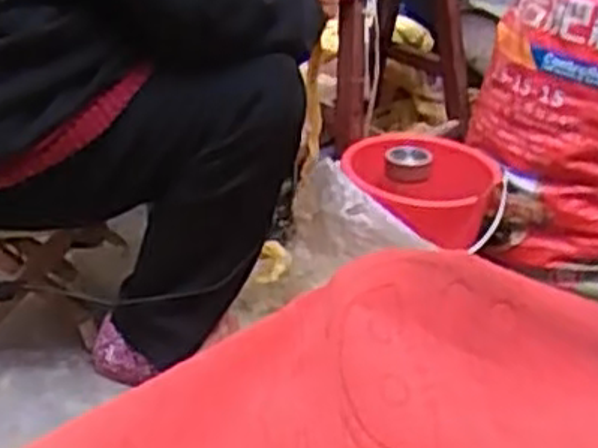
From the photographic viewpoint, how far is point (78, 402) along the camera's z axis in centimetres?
111.3

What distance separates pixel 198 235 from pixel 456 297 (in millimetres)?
295

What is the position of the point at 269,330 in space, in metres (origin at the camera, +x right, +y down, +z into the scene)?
(-0.032, 0.112, 0.999)

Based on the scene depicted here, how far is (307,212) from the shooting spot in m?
1.31

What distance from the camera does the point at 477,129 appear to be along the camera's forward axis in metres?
1.47

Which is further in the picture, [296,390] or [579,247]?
[579,247]

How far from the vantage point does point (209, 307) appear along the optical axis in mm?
1080

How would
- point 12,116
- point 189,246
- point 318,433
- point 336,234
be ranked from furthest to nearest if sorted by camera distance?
1. point 336,234
2. point 189,246
3. point 12,116
4. point 318,433

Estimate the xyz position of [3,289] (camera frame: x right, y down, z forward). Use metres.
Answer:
(-0.349, 0.078, 1.110)

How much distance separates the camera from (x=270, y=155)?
1.01 meters

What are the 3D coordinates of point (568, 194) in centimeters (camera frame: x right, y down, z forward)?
(38.4, -4.2, 137.9)

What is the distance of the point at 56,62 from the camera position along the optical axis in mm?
981

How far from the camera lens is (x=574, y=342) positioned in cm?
107.1

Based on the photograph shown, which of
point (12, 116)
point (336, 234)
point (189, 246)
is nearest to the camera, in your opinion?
point (12, 116)

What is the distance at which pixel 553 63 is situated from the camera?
1.33 metres

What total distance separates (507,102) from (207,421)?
2.260ft

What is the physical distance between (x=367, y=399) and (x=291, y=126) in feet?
1.00

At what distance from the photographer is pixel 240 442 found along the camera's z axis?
0.93 meters

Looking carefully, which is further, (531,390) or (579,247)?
(579,247)

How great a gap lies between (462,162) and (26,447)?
72.9 cm

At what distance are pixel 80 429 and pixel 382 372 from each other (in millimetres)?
336

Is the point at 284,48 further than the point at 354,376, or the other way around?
the point at 284,48

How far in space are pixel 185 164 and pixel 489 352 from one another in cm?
37.3
